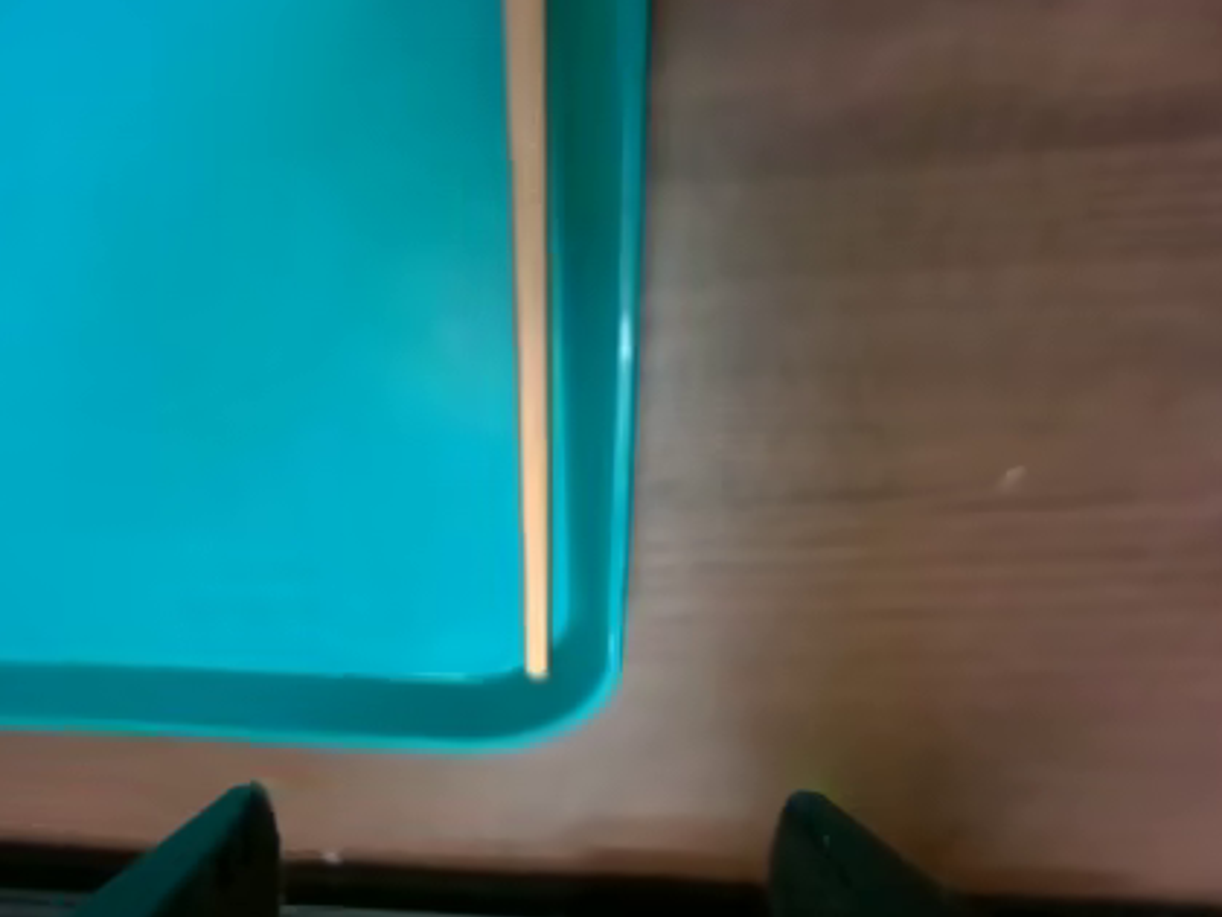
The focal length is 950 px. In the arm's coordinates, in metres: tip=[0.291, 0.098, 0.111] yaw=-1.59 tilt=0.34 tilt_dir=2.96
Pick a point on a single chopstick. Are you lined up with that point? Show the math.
Single chopstick: pixel (525, 324)
Going straight down, the gripper lands at: (560, 259)
Error right in the picture ≈ -0.007 m
Error up in the picture ≈ -0.015 m
Picture right, in the arm's axes = (cos(yaw), sin(yaw)) = (cos(-1.59), sin(-1.59)) = (-0.019, -1.000)
Picture up, in the arm's axes = (-sin(yaw), cos(yaw)) = (1.000, -0.019)
Move = error right · picture right + error up · picture up = -0.007 · (-0.019, -1.000) + (-0.015) · (1.000, -0.019) = (-0.015, 0.007) m
Goal = tip + move = (0.291, 0.098) + (-0.015, 0.007) = (0.276, 0.105) m
Distance to move = √((-0.015)² + 0.007²) = 0.017 m
Lined up (within 0.02 m)? 0.017 < 0.02, so yes
